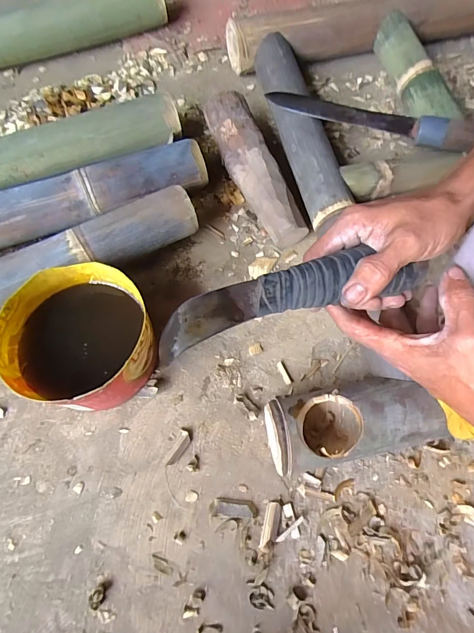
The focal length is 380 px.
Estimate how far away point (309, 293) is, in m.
0.254
